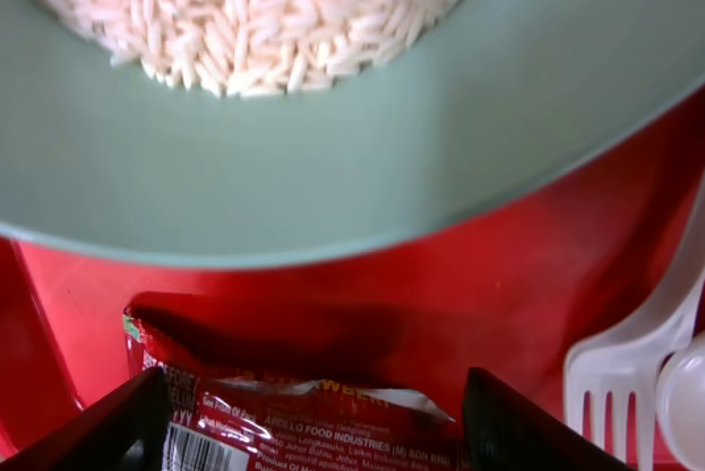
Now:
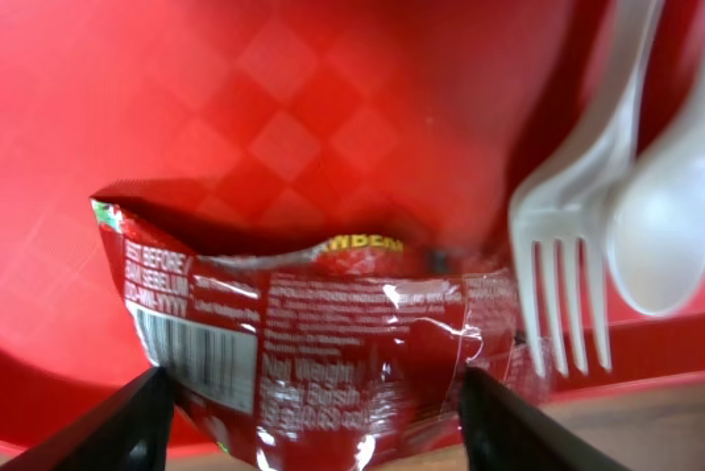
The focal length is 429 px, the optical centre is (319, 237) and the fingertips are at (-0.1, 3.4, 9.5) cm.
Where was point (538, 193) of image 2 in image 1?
[596, 351]
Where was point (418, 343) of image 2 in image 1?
out of view
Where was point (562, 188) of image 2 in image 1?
[621, 350]
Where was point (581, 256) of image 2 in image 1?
[632, 409]
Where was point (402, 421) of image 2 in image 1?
out of view
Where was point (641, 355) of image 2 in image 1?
out of view
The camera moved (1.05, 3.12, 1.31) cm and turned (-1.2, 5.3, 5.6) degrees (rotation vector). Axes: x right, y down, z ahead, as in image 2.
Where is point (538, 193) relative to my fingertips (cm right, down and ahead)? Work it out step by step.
Same point in image 1: (596, 351)
Lens distortion: small
Without the rotation = (596, 351) rotated by (1.2, -5.3, -5.6) degrees = (550, 312)
Shift in y = 312 - 193 = 119 px
Pixels from centre = 312 - 237 = 75 px
Depth = (focal length * move down - pixels from centre * move ahead) / shift = (429 * 3.12 - 75 * 1.31) / 119 = (1338.48 - 98.25) / 119 = 1240.23 / 119 = 10.4 cm
Right of the camera = (x - centre x) * depth / focal length = (538 - 319) * 10.4 / 429 = 5.3 cm
Down from the camera = (y - centre y) * depth / focal length = (193 - 237) * 10.4 / 429 = -1.1 cm
From the fingertips = (right, down, depth) - fingertips = (5.3, -1.1, 10.4) - (-0.1, 3.4, 9.5) = (5.4, -4.5, 0.9) cm
Between the fingers? no
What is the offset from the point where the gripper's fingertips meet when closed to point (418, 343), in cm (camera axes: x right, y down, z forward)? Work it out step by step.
Same point in image 1: out of view, so can't triangulate
Estimated depth ~ 8.7 cm
Right of the camera = (x - centre x) * depth / focal length = (418 - 319) * 8.7 / 429 = 2.0 cm
Down from the camera = (y - centre y) * depth / focal length = (343 - 237) * 8.7 / 429 = 2.1 cm
From the fingertips = (right, down, depth) - fingertips = (2.0, 2.1, 8.7) - (-0.1, 3.4, 9.5) = (2.1, -1.3, -0.8) cm
Between the fingers? maybe
